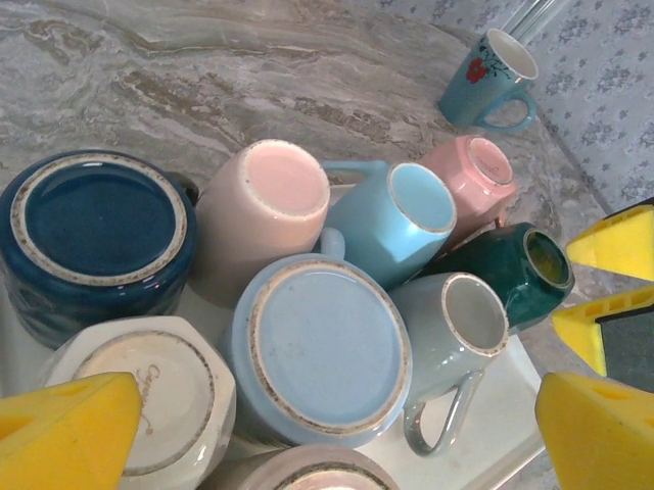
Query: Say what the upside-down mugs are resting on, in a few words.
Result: a white tray
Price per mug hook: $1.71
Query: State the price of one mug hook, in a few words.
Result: $1.71
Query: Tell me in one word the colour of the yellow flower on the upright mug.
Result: Red
Query: How much farther forward along the gripper's axis is the pale pink mug at pixel (272,200) than the fingertips in centimetres? Reply in plain English.
Result: Around 12.7 centimeters forward.
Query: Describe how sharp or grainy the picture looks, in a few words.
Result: slightly soft and grainy
Query: How much should the hand move in the plane perpendicular to the gripper's axis to point right at the pale pink mug at pixel (272,200) in centimetres? Reply in plain English.
Result: 3.3 centimeters left and 0.3 centimeters up should do it.
Query: Which of the dark blue mug at pixel (92,229) and the white mug at pixel (153,393) has the smaller distance to the fingertips? Reply in plain English.
Result: The white mug is the nearer one.
